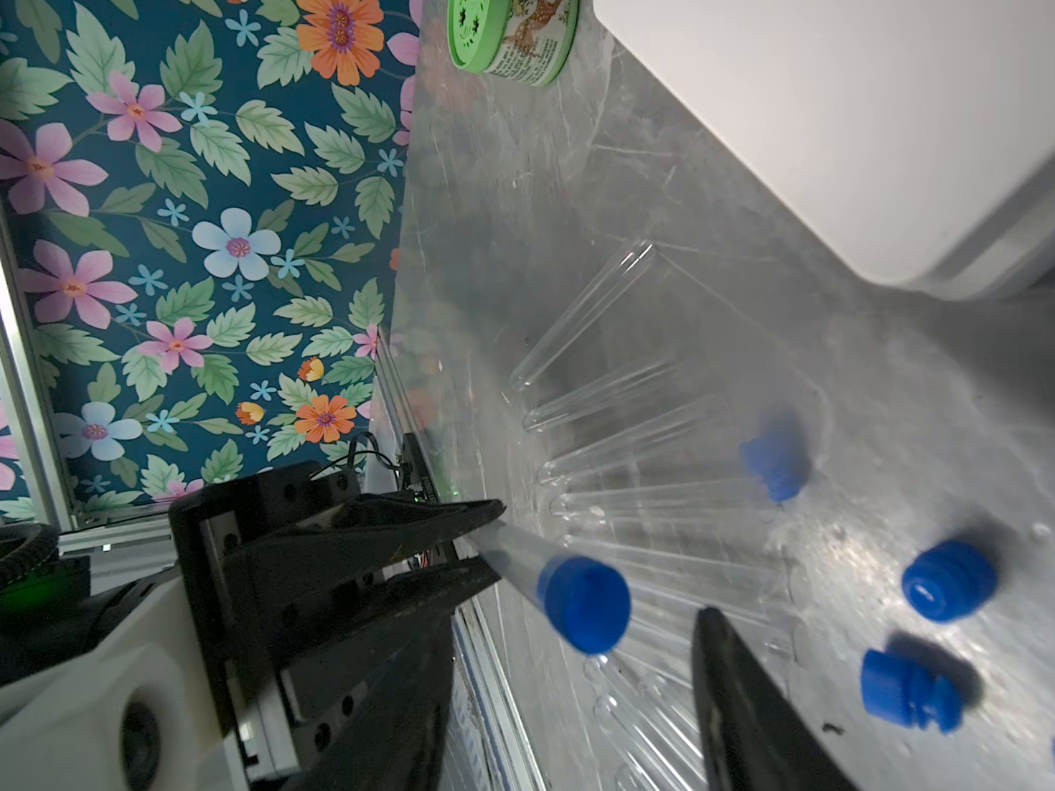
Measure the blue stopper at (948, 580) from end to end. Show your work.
True size ~ 2.1 cm
Edge pixels: (916, 610), (980, 552)
Size in the image = sqrt((980 - 916)**2 + (610 - 552)**2) = 86 px
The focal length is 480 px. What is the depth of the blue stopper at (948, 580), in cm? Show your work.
Distance from the camera = focal length * true size / size in the image = 480 * 2.1 / 86 = 11.7 cm
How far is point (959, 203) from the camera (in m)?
0.081
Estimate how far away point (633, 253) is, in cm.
23.0
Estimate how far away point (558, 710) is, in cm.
29.8
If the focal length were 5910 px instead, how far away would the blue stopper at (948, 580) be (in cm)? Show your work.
Distance from the camera = focal length * true size / size in the image = 5910 * 2.1 / 86 = 144.3 cm
